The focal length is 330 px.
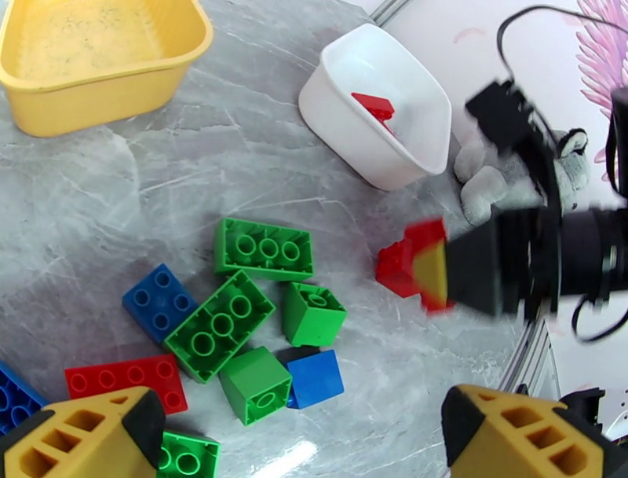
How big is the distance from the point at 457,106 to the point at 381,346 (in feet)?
1.73

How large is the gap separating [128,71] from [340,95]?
16.9 cm

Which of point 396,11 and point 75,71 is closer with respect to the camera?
point 75,71

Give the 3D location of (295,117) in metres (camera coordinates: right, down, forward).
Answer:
(-0.009, -0.123, 0.301)

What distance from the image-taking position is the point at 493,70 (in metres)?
0.48

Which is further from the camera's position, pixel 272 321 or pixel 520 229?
pixel 272 321

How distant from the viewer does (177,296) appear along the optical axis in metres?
0.17

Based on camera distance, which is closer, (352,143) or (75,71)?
(75,71)

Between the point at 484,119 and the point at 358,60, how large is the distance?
1.002 ft

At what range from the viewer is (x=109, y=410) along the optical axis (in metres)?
0.07

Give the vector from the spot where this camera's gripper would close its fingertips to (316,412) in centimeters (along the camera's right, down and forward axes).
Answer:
(0.6, 6.6, 11.8)

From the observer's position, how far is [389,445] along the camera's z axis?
0.749ft

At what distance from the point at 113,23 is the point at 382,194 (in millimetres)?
331

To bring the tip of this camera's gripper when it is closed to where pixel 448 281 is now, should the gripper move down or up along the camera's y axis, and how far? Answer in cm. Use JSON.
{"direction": "up", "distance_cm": 2.8}

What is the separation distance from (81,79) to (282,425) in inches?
9.46

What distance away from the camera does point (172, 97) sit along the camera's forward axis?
8.70 inches

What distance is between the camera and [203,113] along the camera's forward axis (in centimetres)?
24.3

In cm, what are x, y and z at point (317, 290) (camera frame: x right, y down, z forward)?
(0.9, 3.1, 23.1)

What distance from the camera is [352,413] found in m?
0.22

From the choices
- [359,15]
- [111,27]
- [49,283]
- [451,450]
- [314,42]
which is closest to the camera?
[451,450]

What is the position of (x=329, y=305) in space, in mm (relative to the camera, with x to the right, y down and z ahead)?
(17, 41, 227)

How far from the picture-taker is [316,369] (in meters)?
0.20

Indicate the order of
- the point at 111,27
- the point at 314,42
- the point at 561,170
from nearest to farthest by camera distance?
the point at 111,27
the point at 561,170
the point at 314,42

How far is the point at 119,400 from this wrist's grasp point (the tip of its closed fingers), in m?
0.06

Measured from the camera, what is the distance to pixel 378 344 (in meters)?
0.26

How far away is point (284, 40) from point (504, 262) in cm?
35.1

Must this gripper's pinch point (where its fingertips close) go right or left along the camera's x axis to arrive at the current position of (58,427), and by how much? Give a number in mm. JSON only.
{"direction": "left", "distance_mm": 65}
